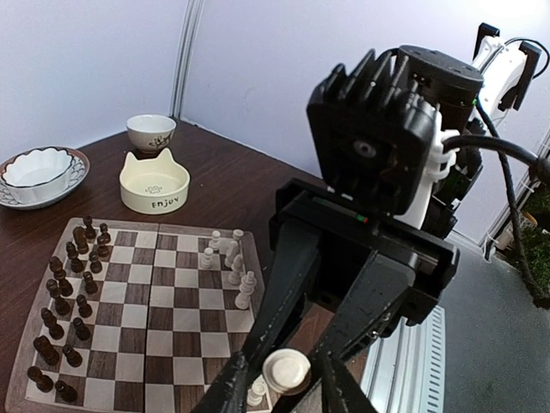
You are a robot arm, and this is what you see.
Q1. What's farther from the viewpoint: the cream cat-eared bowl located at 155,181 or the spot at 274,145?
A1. spot at 274,145

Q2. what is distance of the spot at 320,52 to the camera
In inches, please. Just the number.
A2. 25.1

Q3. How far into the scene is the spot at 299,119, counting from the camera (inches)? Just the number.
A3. 29.2

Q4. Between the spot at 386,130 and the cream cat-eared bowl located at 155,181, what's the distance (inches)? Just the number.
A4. 20.3

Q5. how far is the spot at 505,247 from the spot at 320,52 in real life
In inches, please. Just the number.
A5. 30.4

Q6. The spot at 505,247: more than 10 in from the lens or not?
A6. Yes

